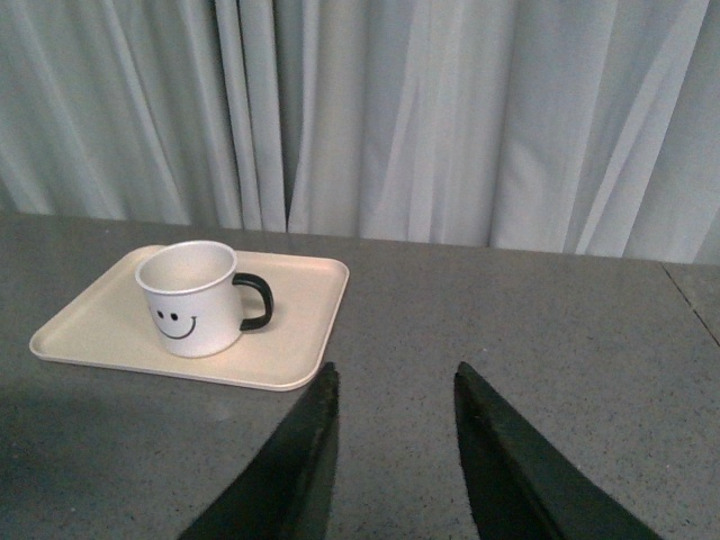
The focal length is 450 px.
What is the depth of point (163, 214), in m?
0.70
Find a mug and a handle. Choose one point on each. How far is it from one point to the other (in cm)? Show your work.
Mug: pixel (204, 270), depth ≈ 46.1 cm
Handle: pixel (249, 280), depth ≈ 42.0 cm
Offset in the image plane ≈ 5.8 cm
Depth offset = 46.1 - 42.0 = 4.1 cm
Total distance = √(offset in the image plane² + depth offset²) = √(5.8² + 4.1²) = 7.1 cm
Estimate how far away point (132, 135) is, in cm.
64.1
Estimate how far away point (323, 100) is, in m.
0.56
